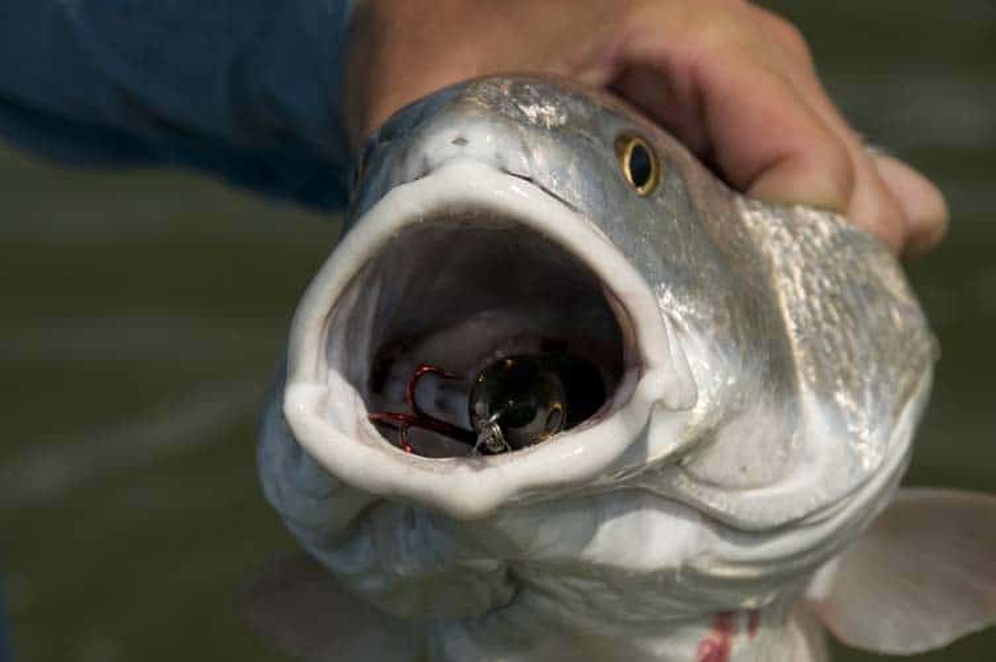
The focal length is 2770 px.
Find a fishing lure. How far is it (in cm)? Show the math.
Location: (507, 403)
Edges: (369, 419), (602, 384)
Size in pixels = √((602 - 369)² + (419 - 384)²) = 236 px
Actual size ≈ 4.9 cm
Depth = focal length · actual size / size in pixels = 2770 · 4.9 / 236 = 57.5 cm
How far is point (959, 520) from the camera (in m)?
0.681
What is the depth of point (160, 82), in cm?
77.8
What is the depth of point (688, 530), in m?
0.584
